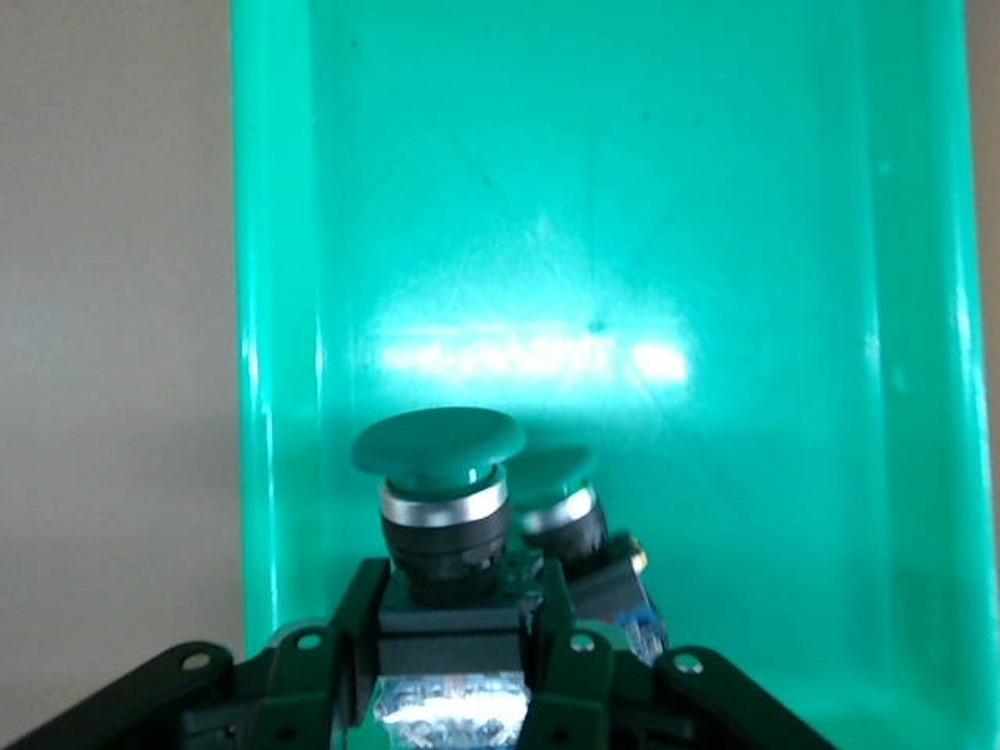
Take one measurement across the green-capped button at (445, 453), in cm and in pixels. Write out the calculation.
Physical size ≈ 3.9 cm
Edges: (350, 453), (514, 453)
Apparent size = 514 - 350 = 164 px
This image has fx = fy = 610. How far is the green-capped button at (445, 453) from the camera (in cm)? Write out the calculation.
Distance from the camera = focal length * physical size / apparent size = 610 * 3.9 / 164 = 14.5 cm
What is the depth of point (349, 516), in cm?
22.5
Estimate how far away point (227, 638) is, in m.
0.23
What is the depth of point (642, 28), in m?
0.23
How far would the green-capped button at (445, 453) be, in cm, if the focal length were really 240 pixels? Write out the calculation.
Distance from the camera = focal length * physical size / apparent size = 240 * 3.9 / 164 = 5.7 cm
